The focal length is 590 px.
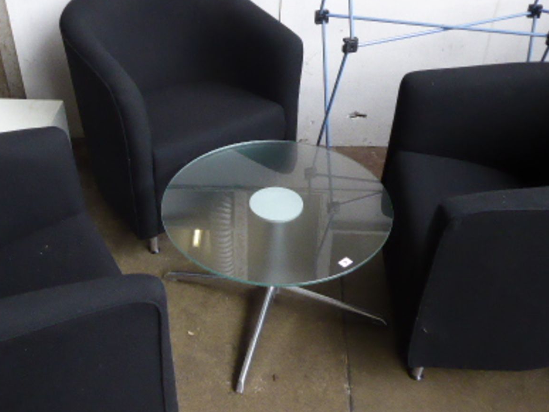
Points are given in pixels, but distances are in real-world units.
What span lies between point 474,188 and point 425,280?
0.51m

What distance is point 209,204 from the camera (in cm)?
181

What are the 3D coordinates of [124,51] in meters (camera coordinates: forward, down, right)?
(2.25, -0.60, -0.59)

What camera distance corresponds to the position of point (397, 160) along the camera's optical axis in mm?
2007

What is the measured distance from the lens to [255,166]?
1997 mm

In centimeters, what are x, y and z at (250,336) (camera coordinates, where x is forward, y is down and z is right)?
(188, 41, -8)

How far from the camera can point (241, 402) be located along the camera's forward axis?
1.70 metres

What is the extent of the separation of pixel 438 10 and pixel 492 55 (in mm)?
339

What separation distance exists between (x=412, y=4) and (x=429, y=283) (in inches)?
57.9

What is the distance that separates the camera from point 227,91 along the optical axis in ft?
7.71

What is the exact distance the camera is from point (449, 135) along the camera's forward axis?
1.99m

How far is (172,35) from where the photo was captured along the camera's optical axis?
2356 mm

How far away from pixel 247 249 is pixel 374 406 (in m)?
0.58

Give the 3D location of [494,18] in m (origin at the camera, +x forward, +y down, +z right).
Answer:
(2.54, -0.80, 0.94)

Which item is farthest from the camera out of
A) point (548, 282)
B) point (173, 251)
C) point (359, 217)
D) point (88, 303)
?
point (173, 251)

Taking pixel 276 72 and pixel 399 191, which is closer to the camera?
pixel 399 191

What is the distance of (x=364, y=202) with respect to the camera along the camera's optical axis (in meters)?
1.87

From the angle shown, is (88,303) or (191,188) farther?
(191,188)

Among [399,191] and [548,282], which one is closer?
[548,282]

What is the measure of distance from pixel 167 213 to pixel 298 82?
0.79m

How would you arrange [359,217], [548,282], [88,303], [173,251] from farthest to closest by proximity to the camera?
1. [173,251]
2. [359,217]
3. [548,282]
4. [88,303]

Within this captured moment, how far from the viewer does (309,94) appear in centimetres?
274

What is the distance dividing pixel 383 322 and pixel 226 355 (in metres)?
0.52
